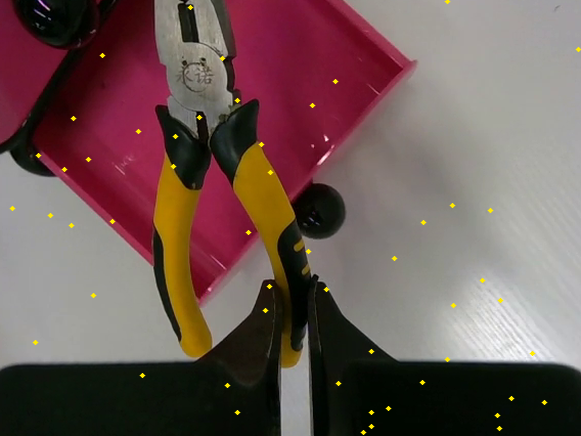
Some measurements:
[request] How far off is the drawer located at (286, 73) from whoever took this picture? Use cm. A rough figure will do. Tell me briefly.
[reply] Close to 24 cm.
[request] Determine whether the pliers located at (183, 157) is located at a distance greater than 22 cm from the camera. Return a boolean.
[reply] False
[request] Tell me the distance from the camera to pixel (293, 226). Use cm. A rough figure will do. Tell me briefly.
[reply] It's about 13 cm away.
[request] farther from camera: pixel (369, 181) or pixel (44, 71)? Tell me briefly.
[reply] That's pixel (369, 181).
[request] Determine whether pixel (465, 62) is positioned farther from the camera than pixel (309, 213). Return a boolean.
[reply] True
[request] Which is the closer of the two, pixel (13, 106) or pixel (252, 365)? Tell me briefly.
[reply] Pixel (252, 365) is closer.
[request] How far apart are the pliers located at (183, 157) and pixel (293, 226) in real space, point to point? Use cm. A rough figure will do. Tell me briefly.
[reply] Estimated: 4 cm.
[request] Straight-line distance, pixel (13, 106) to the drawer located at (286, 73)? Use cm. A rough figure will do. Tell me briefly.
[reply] I'd say 14 cm.
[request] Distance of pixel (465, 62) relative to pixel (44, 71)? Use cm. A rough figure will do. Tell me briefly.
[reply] ~24 cm
